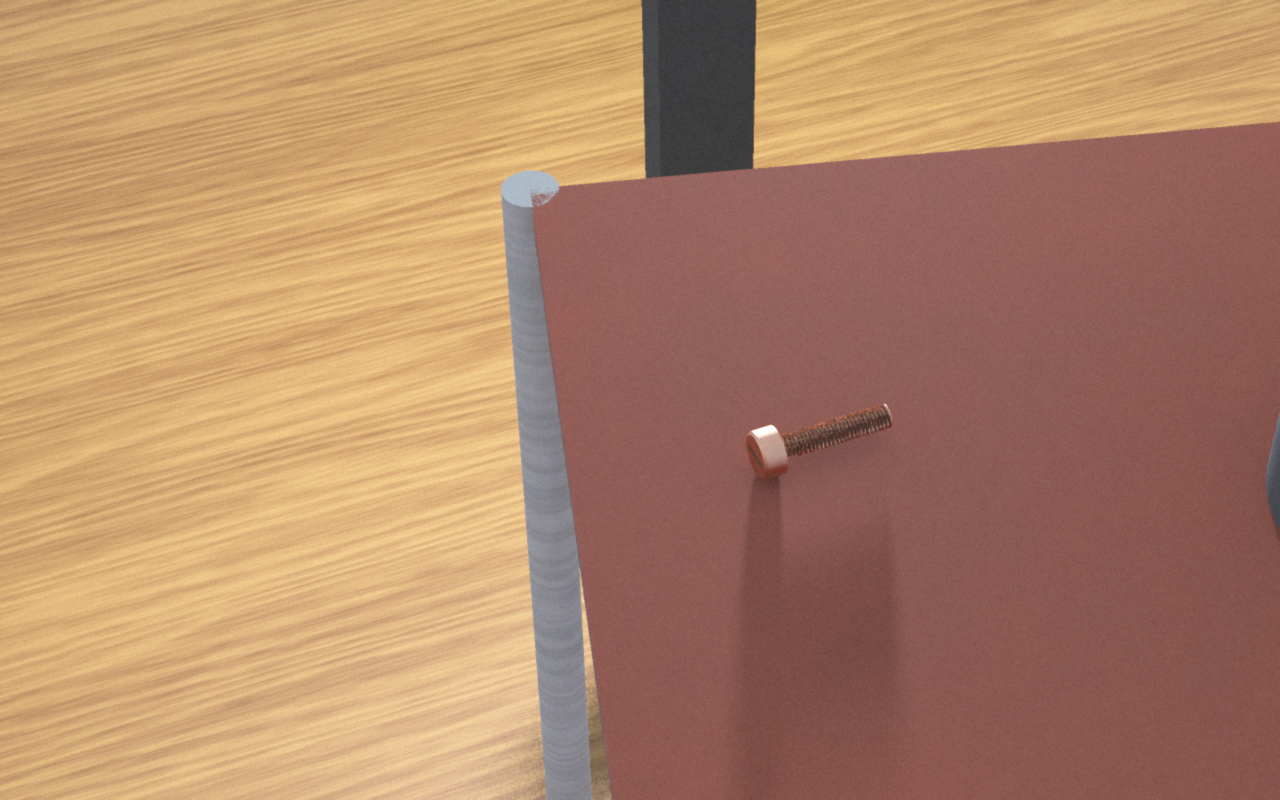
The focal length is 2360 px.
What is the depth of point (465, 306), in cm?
258.5
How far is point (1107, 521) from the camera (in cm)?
43.7
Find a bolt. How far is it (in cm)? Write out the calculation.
Location: (816, 437)
Edge pixels: (749, 458), (890, 414)
Size in the image = sqrt((890 - 749)^2 + (458 - 414)^2) = 148 px
Real size ≈ 2.9 cm
Depth = focal length * real size / size in the image = 2360 * 2.9 / 148 = 46.2 cm
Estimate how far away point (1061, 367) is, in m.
0.467
